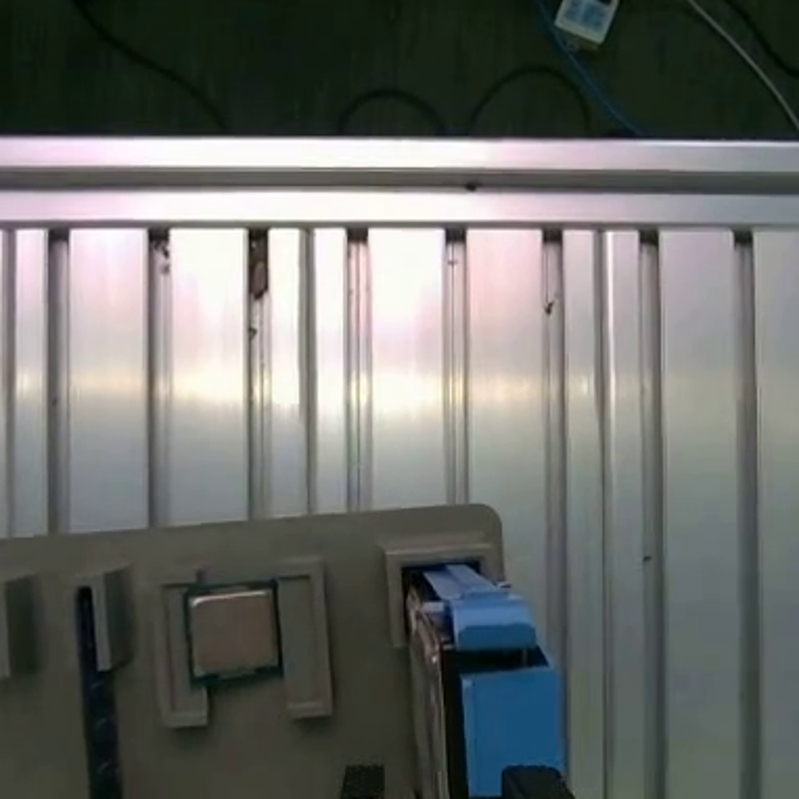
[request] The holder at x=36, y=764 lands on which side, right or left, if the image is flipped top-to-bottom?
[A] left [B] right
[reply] A
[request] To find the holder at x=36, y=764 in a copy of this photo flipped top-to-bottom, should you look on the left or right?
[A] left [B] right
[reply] A
